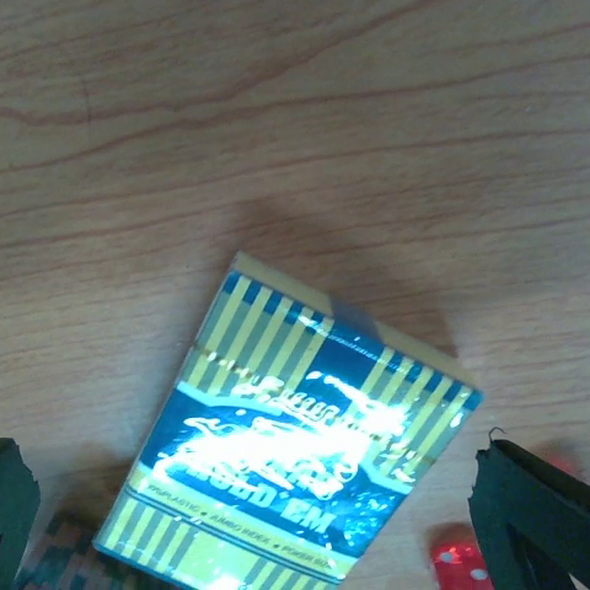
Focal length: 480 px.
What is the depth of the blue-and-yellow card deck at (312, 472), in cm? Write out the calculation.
Physical span ≈ 6.3 cm
Endpoints: (168, 400), (393, 512)
Apparent span = √((393 − 168)² + (512 − 400)²) = 251 px
Distance from the camera = focal length × physical span / apparent span = 480 × 6.3 / 251 = 12.0 cm
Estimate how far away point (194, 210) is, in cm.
12.1
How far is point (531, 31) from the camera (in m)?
0.102
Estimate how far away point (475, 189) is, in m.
0.114
